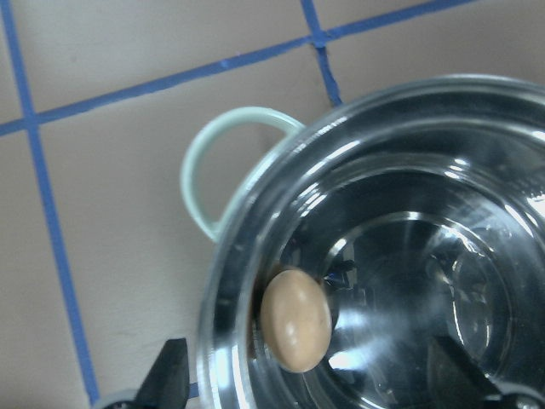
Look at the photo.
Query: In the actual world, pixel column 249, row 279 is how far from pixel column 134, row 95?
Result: About 0.215 meters
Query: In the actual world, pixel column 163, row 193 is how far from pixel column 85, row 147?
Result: About 0.078 meters
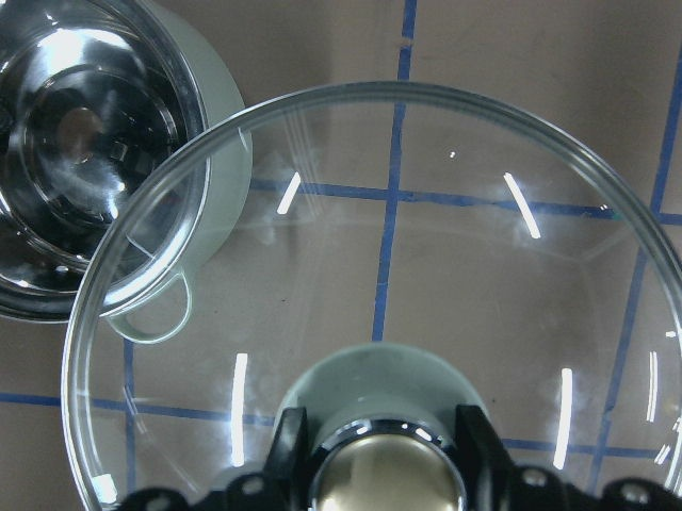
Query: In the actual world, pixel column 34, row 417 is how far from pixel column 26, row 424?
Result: About 0.013 meters
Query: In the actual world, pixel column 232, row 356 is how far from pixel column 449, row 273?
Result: About 0.224 meters
